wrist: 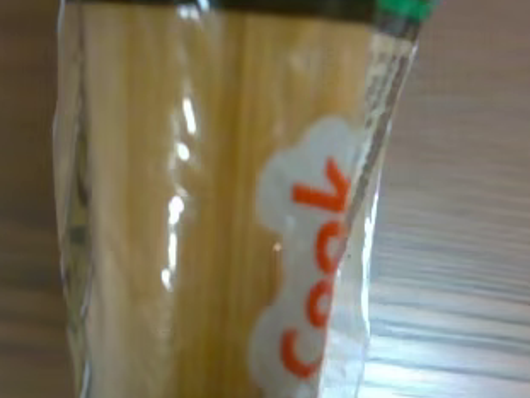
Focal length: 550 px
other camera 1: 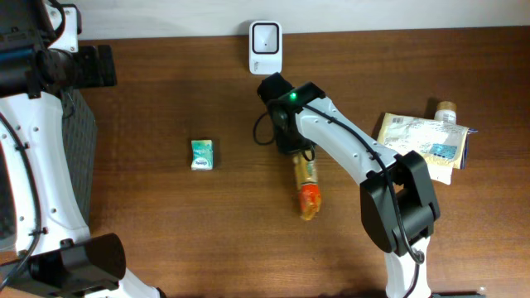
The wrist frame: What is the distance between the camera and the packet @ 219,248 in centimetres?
6.1 cm.

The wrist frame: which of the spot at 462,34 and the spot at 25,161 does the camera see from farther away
The spot at 462,34.

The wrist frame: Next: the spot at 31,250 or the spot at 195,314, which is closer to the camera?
The spot at 195,314.

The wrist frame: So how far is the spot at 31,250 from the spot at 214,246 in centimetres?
10.1 cm.

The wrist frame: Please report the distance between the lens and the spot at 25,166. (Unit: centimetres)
13.8 cm.

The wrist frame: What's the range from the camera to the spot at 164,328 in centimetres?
6.3 cm.

